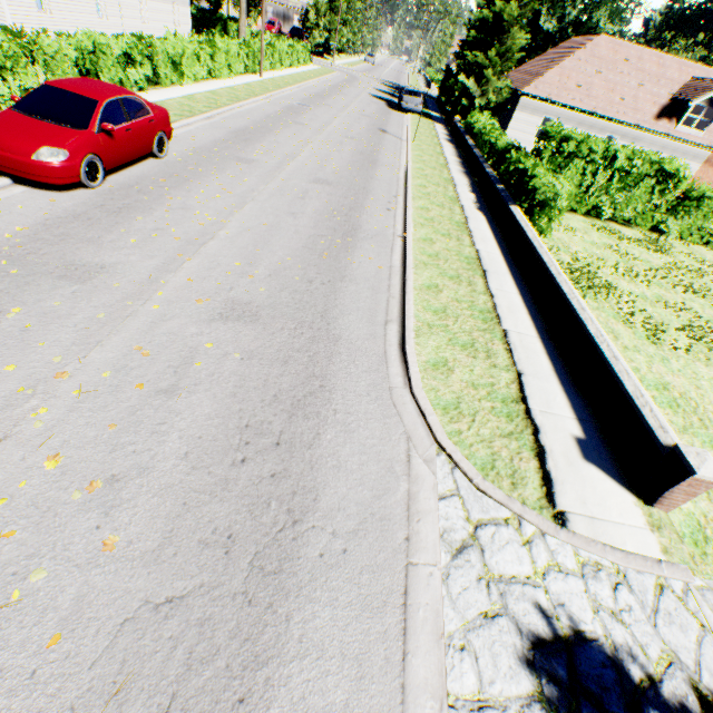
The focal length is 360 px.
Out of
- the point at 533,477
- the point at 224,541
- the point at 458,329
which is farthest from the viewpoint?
the point at 458,329

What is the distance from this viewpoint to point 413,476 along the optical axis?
178 inches

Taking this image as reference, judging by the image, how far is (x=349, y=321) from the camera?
669 cm

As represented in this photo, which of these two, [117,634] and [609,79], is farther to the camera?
[609,79]

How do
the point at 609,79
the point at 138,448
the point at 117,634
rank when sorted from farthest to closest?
the point at 609,79
the point at 138,448
the point at 117,634

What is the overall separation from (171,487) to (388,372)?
11.3ft

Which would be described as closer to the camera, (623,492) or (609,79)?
(623,492)

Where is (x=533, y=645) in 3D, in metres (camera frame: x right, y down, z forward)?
(1.69, 2.77, 3.41)

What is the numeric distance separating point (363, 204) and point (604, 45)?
30.2 m

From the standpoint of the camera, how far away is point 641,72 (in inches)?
1051

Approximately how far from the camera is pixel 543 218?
1286 cm

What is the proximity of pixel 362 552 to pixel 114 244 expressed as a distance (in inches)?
277

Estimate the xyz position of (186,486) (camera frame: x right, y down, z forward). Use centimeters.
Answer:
(-182, 139, 382)

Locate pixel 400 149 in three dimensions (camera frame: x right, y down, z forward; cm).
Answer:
(233, -1095, 1889)

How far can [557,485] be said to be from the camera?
15.8ft

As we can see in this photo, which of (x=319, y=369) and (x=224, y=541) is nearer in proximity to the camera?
(x=224, y=541)

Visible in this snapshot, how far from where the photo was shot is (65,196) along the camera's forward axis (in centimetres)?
778

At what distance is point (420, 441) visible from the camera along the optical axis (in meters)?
4.94

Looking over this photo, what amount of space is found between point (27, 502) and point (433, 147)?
23346 millimetres

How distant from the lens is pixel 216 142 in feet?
42.5

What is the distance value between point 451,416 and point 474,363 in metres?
1.48

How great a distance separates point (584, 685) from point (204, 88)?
2542cm

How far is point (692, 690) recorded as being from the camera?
3439mm
